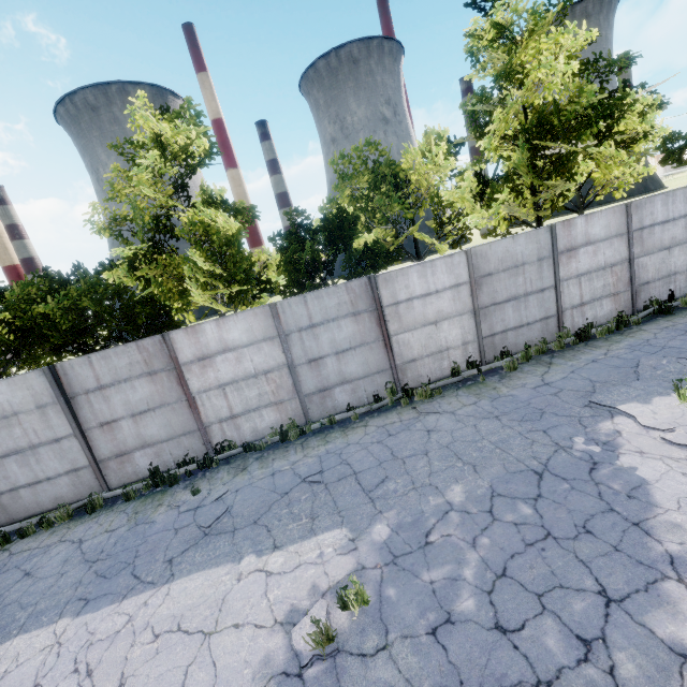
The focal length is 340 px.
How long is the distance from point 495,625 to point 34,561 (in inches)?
359

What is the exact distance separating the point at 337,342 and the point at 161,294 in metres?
6.43

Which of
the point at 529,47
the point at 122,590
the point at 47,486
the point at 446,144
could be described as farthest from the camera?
the point at 446,144

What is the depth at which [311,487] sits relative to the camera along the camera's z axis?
288 inches

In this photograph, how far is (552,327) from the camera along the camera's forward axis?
36.9 ft

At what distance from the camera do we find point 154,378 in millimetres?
9289

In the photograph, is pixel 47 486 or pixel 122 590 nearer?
pixel 122 590

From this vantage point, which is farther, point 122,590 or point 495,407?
point 495,407

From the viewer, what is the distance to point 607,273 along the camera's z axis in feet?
37.0

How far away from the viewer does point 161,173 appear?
10453 millimetres

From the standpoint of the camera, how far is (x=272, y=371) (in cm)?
980

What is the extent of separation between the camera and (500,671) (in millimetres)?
3549

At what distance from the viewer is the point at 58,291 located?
10.7 metres

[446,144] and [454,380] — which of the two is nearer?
[454,380]

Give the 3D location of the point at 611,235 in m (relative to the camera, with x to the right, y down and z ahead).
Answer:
(8.61, -3.47, 11.05)

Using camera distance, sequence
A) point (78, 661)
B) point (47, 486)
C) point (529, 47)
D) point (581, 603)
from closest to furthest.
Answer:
point (581, 603)
point (78, 661)
point (47, 486)
point (529, 47)

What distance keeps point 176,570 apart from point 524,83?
16399 millimetres

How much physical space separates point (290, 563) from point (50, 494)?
7.89 metres

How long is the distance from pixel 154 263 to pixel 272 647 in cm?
981

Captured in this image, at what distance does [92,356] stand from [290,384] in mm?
5156

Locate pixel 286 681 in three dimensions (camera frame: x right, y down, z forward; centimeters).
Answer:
(-66, 391, 397)

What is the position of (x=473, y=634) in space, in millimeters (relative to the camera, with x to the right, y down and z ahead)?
(1490, 3329, 3924)

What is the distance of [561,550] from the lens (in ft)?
15.1
